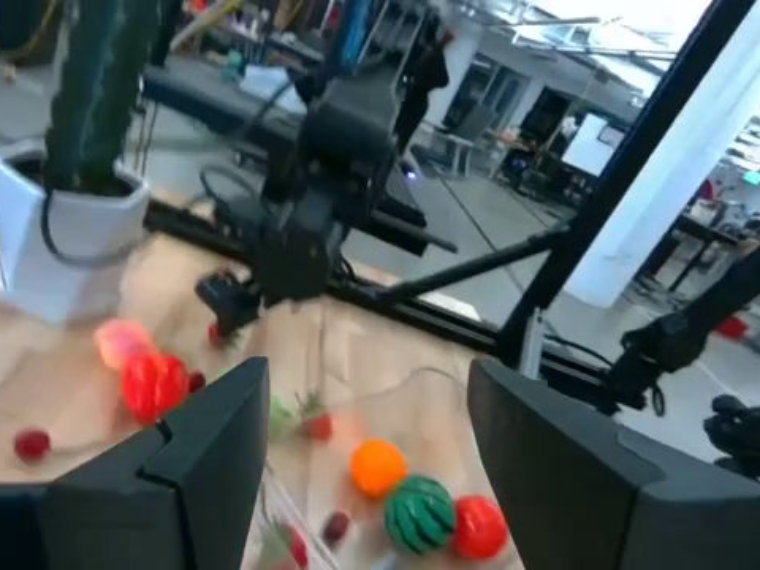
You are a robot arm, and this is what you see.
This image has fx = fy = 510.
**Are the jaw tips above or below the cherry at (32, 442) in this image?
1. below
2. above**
2

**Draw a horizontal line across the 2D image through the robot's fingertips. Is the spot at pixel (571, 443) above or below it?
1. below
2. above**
1

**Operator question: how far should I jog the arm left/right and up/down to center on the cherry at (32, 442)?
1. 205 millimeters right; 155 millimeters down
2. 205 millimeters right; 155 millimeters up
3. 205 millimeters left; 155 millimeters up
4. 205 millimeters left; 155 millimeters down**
4

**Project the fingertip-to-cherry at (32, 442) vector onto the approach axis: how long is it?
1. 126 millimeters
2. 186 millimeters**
2

